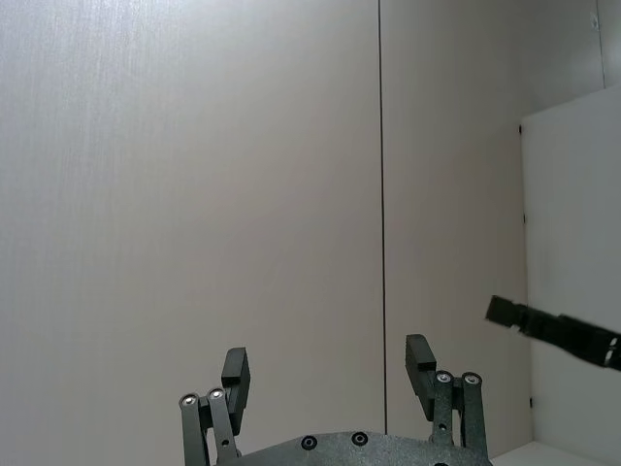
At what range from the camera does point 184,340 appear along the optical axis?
0.405 metres

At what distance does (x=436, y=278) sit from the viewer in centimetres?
64.7

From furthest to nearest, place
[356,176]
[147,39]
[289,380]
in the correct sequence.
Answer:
[356,176] → [289,380] → [147,39]

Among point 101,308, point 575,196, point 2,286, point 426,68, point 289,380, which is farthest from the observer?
point 575,196

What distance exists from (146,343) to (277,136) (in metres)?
0.290

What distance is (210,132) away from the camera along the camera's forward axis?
1.474 ft

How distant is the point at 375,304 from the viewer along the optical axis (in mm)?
565

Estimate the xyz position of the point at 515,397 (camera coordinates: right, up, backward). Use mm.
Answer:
(405, -338, -752)

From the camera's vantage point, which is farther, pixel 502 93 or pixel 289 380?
pixel 502 93

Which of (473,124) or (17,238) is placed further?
(473,124)

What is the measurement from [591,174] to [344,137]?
52.0 cm

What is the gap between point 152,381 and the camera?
383mm

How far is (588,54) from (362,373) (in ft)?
2.791

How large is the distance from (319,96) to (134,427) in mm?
459

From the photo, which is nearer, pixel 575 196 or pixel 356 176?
pixel 356 176

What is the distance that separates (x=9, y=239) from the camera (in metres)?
0.331

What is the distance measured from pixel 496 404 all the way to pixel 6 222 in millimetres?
797

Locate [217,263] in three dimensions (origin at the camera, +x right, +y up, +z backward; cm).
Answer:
(-10.7, -4.1, -43.5)

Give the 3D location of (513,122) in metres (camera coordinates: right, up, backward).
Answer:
(0.437, 0.226, -0.821)

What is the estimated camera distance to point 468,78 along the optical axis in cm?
74.1

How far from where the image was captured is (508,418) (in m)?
0.732

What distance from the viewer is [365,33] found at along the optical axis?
605 millimetres

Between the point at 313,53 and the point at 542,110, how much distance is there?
0.642 metres
